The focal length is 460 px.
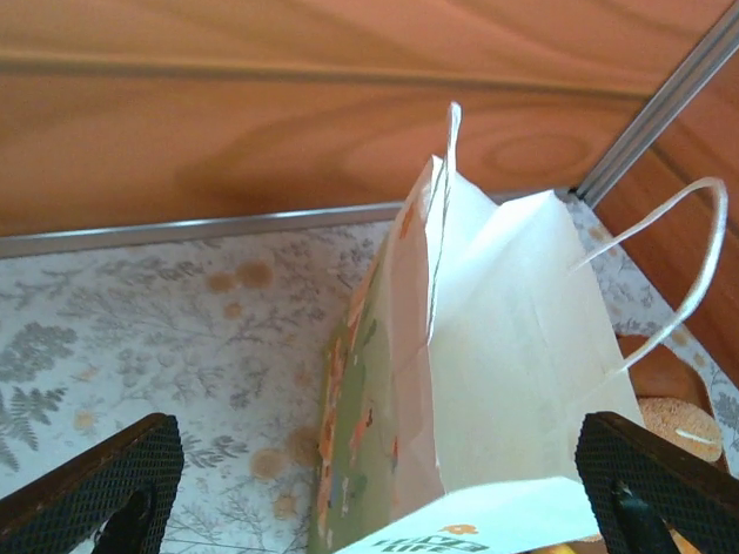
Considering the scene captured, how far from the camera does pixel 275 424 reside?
0.433m

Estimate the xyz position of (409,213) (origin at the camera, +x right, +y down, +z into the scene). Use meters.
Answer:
(0.025, -0.041, 0.291)

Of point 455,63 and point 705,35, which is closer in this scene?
point 455,63

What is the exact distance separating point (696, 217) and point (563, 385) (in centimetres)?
60.7

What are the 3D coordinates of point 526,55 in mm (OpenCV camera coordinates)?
(195, -274, 563)

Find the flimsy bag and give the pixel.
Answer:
[501,350]

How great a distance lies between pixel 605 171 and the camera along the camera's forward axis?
80.9 centimetres

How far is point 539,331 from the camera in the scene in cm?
29.4

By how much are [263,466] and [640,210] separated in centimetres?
73.2

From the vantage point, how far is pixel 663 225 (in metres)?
0.749

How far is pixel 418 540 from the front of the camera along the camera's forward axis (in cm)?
26.2

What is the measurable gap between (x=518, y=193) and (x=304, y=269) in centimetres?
44.3

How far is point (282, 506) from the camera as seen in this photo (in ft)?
1.289

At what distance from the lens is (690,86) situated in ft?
2.216

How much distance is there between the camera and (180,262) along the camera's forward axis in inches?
20.03

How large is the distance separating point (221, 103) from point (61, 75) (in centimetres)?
13.7

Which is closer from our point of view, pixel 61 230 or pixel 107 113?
pixel 107 113

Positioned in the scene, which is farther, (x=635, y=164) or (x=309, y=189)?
(x=635, y=164)
